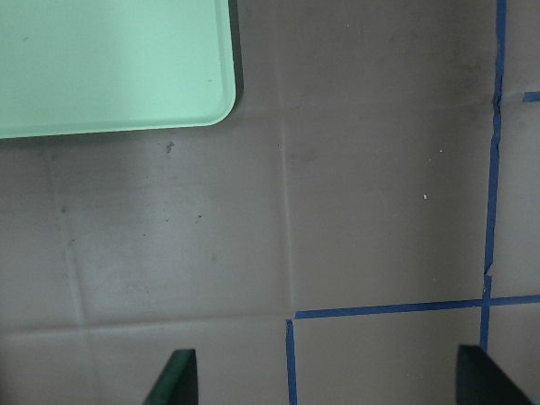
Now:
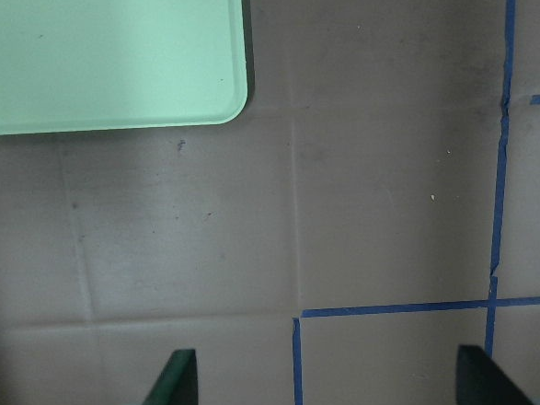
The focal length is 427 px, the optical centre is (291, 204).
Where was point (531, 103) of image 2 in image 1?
[523, 100]
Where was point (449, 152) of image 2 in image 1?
[441, 151]
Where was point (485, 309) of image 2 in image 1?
[479, 309]
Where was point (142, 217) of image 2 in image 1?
[132, 220]
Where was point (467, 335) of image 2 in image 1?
[461, 335]
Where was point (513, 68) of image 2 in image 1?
[505, 65]
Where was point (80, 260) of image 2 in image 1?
[71, 265]
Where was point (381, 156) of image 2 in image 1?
[372, 155]
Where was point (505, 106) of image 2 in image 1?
[497, 104]
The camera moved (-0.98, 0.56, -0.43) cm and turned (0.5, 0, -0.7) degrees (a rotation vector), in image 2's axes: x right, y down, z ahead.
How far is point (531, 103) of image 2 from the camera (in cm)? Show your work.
Same point in image 1: (523, 100)
Lens distortion: small
Without the rotation = (523, 100) rotated by (-0.5, 0, 0.7) degrees = (524, 107)
Shift in x = 524 - 531 = -7 px, too small to triangulate
Estimated depth: about 45.7 cm
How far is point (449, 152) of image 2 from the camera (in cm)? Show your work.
Same point in image 1: (441, 151)
Lens distortion: small
Without the rotation = (441, 151) rotated by (-0.5, 0, 0.7) degrees = (441, 157)
Shift in x = 441 - 449 = -8 px, too small to triangulate
Estimated depth: about 46.8 cm
